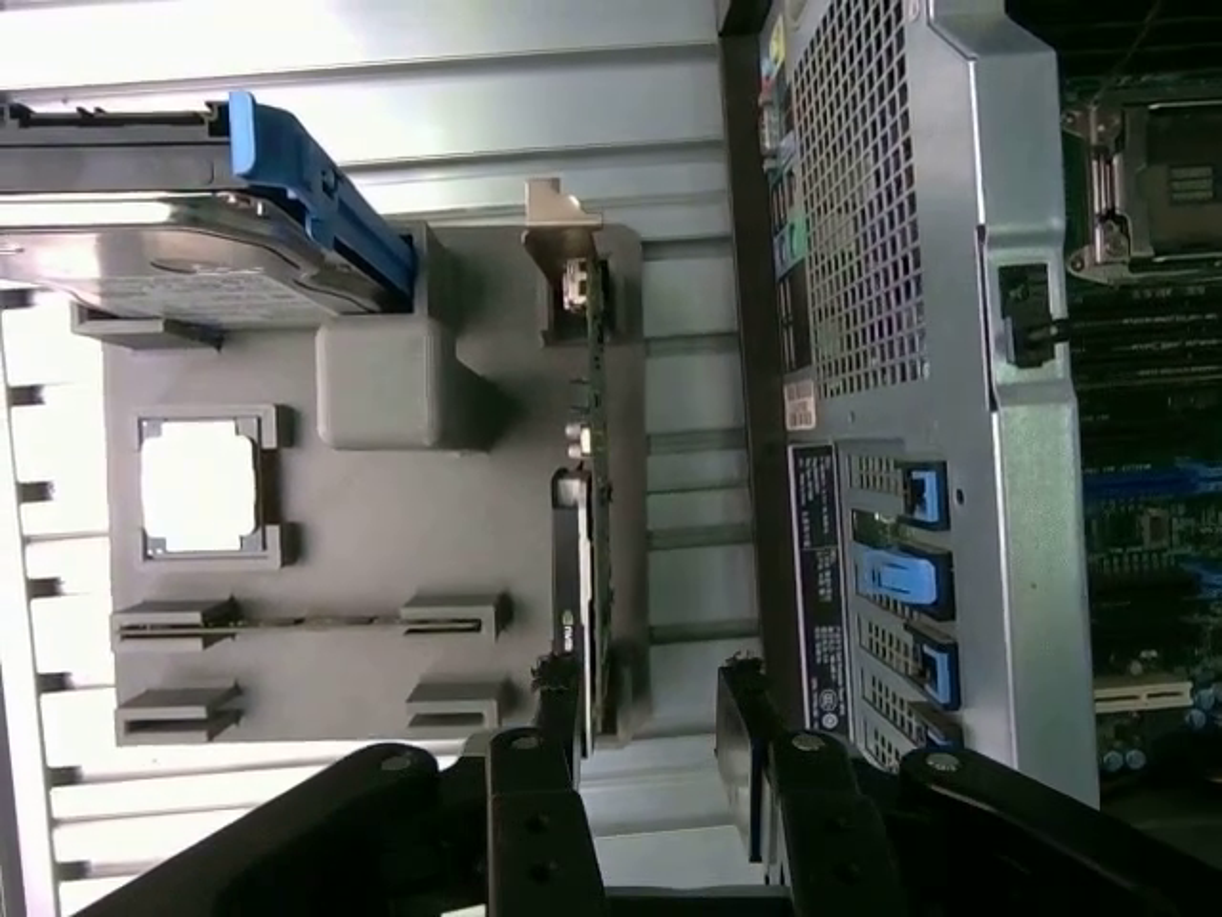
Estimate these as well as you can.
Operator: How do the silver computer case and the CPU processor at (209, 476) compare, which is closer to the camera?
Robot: The silver computer case
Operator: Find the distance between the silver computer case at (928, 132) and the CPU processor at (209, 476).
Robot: 10.5 inches
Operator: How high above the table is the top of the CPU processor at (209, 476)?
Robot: 0.8 inches
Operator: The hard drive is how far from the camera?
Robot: 6.4 inches
